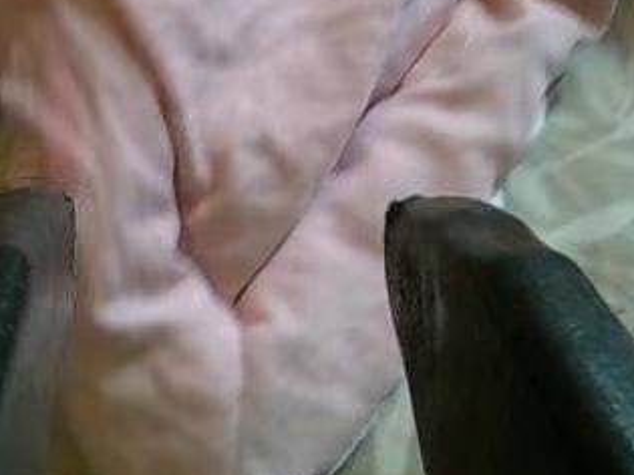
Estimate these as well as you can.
how far away is the surface at (284,304) from the camera in this shot
I need it in cm.
20.7 cm, roughly.
Of the surface at (327,365) and the surface at (564,55), which is a longer way from the camera?
The surface at (564,55), it's more distant.
Check whether the distance from the camera to the surface at (518,304) is below 10 cm. Return a boolean.
True
